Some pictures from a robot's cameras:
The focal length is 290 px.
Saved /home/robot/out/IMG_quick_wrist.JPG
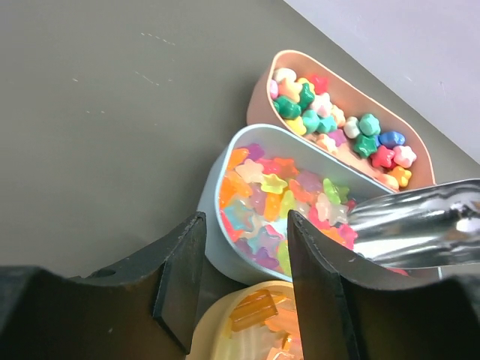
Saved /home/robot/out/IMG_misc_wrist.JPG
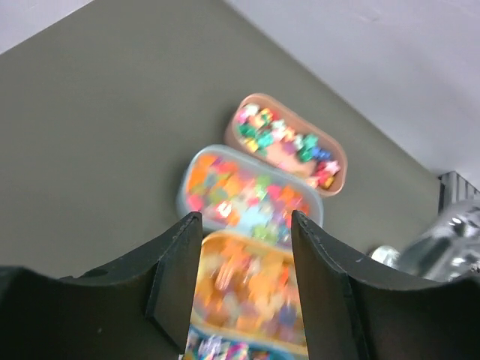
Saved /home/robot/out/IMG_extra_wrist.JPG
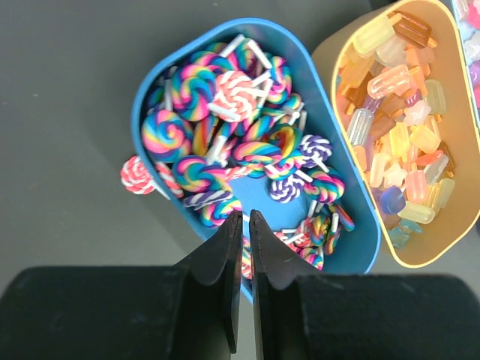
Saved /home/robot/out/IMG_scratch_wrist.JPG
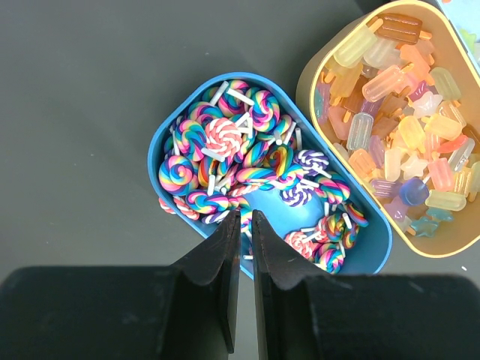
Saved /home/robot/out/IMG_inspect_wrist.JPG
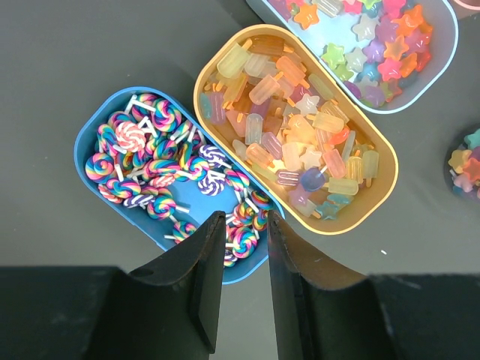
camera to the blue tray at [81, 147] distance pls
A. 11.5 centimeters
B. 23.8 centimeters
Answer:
B
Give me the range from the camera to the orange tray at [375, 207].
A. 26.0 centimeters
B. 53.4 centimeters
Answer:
A
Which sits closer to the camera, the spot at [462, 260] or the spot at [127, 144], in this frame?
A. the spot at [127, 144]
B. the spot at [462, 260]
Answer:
A
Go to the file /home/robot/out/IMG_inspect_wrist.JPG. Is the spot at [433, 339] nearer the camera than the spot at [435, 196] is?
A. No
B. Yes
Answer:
B
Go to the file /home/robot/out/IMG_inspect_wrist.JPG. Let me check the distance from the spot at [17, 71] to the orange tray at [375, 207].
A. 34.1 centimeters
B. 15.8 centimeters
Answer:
A
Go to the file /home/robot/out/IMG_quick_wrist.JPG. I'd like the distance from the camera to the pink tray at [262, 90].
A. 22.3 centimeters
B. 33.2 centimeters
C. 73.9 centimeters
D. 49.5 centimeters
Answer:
A
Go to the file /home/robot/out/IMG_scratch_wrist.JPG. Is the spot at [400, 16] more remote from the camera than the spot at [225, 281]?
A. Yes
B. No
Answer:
A
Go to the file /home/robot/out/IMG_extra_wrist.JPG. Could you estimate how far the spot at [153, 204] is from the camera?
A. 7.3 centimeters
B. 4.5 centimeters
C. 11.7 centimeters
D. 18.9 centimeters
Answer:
D
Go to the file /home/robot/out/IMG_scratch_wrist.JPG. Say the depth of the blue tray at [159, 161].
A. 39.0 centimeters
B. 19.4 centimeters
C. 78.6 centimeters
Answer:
B
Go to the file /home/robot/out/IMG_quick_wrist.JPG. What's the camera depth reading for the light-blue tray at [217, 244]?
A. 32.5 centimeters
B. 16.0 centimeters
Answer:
B
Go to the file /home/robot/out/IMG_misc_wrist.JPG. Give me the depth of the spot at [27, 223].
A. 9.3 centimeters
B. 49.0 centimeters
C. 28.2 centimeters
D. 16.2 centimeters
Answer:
C
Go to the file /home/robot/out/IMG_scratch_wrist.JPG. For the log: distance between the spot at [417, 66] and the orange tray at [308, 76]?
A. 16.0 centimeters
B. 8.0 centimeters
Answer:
B
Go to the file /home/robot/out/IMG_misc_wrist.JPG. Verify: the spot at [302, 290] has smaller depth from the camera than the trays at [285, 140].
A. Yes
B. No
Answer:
A
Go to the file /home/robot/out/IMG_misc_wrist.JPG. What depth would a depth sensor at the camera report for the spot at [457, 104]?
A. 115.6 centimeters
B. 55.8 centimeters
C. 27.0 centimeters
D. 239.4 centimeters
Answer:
B
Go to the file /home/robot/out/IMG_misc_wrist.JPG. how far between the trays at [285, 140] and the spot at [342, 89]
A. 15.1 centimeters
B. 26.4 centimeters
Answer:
B
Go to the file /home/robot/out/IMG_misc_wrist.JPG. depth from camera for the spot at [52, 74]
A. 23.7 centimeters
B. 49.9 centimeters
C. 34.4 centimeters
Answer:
C
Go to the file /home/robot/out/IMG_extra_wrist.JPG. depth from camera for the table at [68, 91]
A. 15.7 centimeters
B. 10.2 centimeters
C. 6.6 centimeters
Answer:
A
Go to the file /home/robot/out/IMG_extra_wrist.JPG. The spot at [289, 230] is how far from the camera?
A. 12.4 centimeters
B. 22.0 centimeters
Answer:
B
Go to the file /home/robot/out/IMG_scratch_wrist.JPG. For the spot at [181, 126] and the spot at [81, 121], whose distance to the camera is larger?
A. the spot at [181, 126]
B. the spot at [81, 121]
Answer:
B
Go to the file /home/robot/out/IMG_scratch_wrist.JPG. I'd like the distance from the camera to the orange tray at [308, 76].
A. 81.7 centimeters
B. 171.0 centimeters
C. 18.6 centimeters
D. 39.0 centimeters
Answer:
C
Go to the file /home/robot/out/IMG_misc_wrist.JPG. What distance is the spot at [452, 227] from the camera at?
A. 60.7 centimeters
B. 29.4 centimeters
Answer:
B
